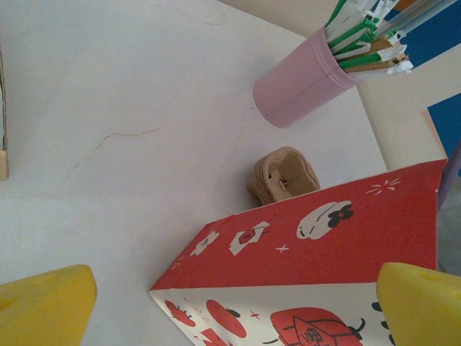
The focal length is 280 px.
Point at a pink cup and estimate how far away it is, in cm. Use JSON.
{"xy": [307, 78], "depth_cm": 42.6}
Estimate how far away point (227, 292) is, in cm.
20.2
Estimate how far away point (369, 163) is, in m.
0.70
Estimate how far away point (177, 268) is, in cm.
29.6
